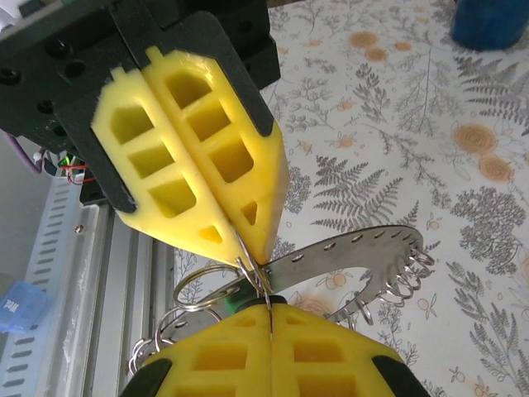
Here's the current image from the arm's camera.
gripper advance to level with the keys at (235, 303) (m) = 0.017
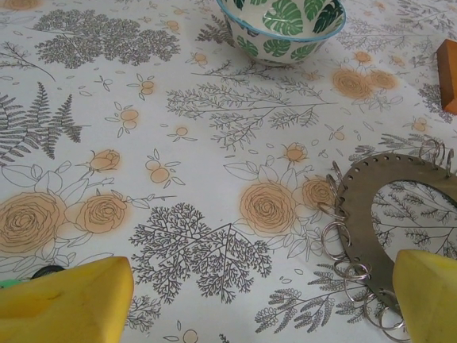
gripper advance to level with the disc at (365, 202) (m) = 0.121
